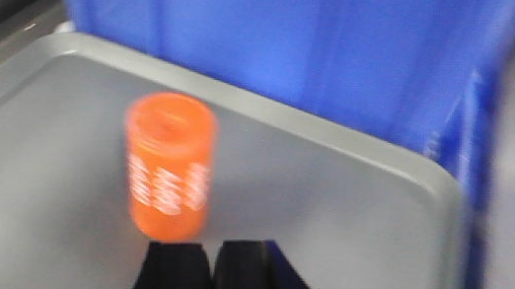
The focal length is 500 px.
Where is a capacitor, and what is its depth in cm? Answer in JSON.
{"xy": [170, 167], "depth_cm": 25.3}
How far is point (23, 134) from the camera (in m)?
0.361
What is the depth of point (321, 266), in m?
0.303
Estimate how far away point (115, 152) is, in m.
0.355
